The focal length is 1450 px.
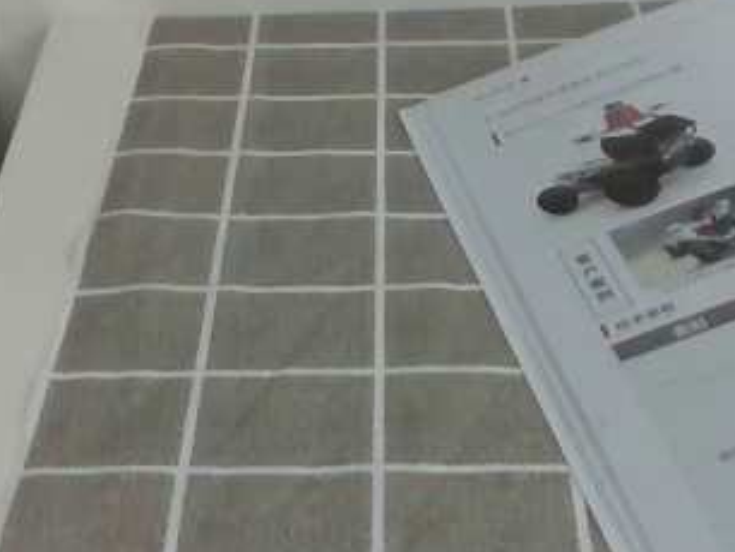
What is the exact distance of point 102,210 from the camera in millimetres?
478

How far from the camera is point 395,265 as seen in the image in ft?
1.455

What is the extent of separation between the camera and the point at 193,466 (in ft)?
1.221

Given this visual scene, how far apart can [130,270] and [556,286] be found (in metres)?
0.130

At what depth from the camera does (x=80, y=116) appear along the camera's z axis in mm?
531

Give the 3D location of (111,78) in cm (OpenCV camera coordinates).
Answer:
(-9.5, -7.3, 55.5)

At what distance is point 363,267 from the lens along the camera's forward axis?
444 millimetres

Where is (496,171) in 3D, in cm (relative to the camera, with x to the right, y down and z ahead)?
(4.2, -3.4, 48.2)

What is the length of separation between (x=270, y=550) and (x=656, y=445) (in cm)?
10.1

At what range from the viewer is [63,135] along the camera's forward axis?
52.0 centimetres

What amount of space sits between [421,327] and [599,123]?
120 mm

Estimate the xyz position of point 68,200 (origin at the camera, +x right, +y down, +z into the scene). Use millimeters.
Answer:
(-98, -25, 485)

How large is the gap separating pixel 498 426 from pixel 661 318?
0.060 meters

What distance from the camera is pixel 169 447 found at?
37.9 centimetres

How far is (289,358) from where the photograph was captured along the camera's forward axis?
1.338 feet

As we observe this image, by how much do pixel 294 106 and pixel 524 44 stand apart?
0.096 metres

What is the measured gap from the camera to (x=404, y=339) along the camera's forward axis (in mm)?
412

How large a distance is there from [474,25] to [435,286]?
17.7cm

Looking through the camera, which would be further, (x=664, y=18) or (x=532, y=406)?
(x=664, y=18)

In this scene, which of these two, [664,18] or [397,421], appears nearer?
[397,421]
